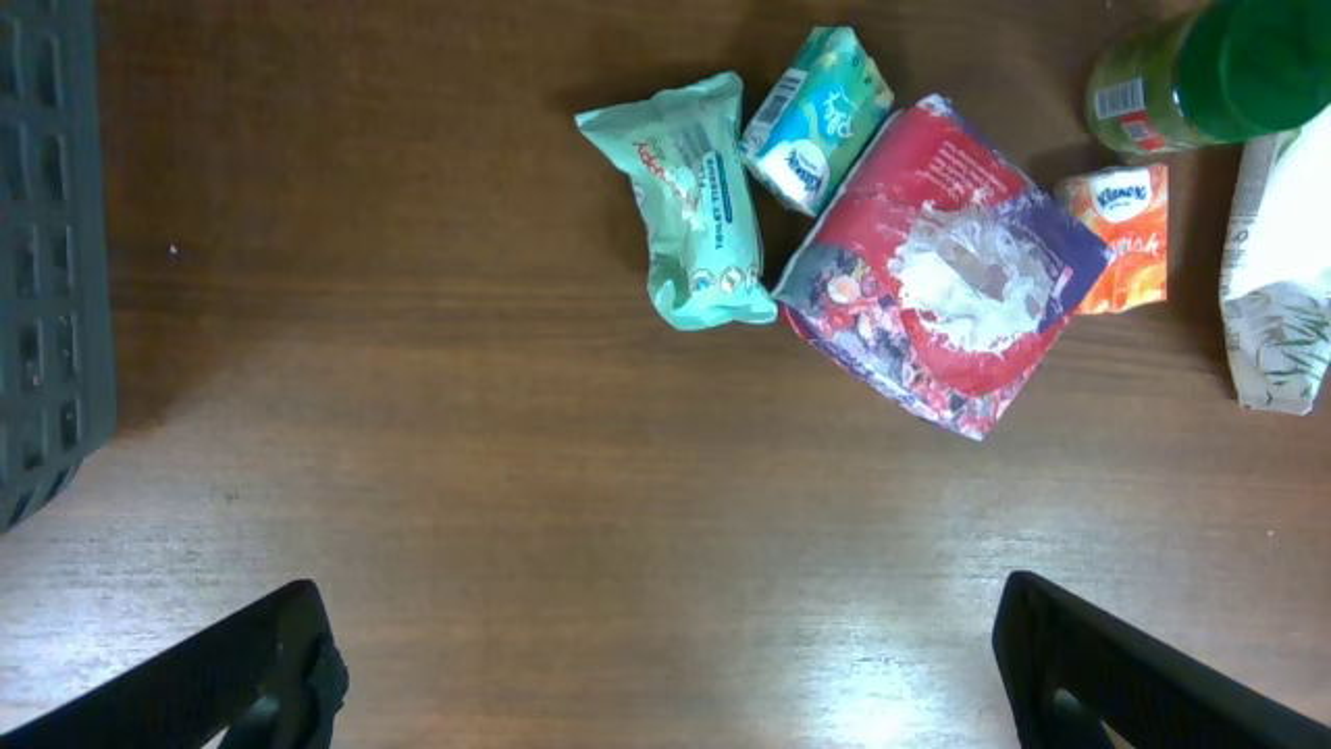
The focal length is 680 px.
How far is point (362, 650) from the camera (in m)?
0.377
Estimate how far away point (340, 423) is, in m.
0.354
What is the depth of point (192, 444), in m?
0.345
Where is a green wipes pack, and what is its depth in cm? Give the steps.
Location: (668, 136)
Edge pixels: (657, 96), (722, 322)
Span in pixels = √((722 - 657)² + (322 - 96)²) = 235 px
Physical span ≈ 11.4 cm
Distance from the camera = focal length × physical span / span in pixels = 680 × 11.4 / 235 = 33.0 cm
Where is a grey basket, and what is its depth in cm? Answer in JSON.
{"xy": [57, 360], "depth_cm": 28.3}
